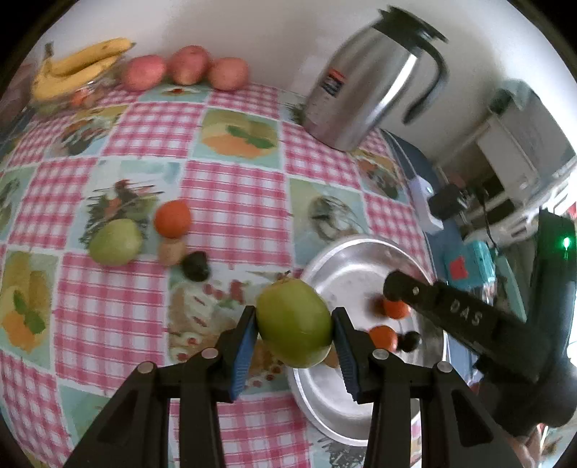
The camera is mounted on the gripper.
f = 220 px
**Consider two claims. First: the large green fruit at x=293, y=319 is farther from the lens than the dark fruit at x=195, y=267. Second: the dark fruit at x=195, y=267 is farther from the lens than the large green fruit at x=293, y=319. Which one is wrong, the first claim or the second claim?**
the first claim

**After releasing the large green fruit at x=293, y=319, which way in the camera image should the wrist move to get to the dark fruit at x=195, y=267, right or left?**
left

**Suppose someone rolled the dark fruit at x=195, y=267 directly at the large green fruit at x=293, y=319. Would it head toward the left or right of the photo?**
right

**To stretch a string straight from the camera to one object, which needs the shorter string, the dark fruit at x=195, y=267 or the large green fruit at x=293, y=319?**
the large green fruit

